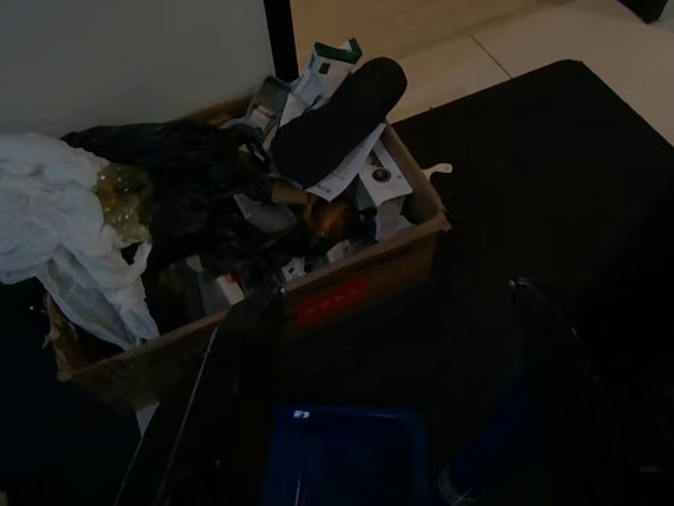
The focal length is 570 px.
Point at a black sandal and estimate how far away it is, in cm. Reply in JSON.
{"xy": [339, 120], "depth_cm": 70.7}
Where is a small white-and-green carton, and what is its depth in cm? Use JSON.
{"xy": [325, 62], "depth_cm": 69.6}
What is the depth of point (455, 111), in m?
0.99
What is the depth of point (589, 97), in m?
1.01
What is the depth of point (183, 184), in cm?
62.7
